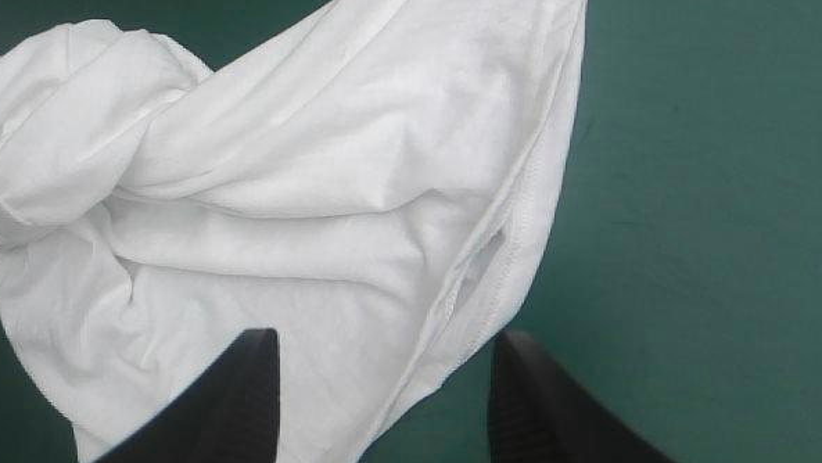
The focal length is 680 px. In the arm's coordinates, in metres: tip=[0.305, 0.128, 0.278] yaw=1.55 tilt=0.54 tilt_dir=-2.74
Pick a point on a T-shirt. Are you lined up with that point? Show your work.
T-shirt: pixel (311, 176)
Where the gripper would land: (473, 325)
Gap right in the image: about -0.067 m
Gap up in the image: about 0.062 m
Image right, in the arm's axes = (cos(yaw), sin(yaw)) = (cos(1.55), sin(1.55)) = (0.021, 1.000)
Image up, in the arm's axes = (-sin(yaw), cos(yaw)) = (-1.000, 0.021)
Move = gap right * image right + gap up * image up = -0.067 * (0.021, 1.000) + 0.062 * (-1.000, 0.021) = (-0.063, -0.066) m
Goal = tip + move = (0.305, 0.128) + (-0.063, -0.066) = (0.242, 0.062) m
Length of the move = sqrt((-0.063)^2 + (-0.066)^2) = 0.091 m
Lined up (within 0.02 m)? 0.091 >= 0.02, so no
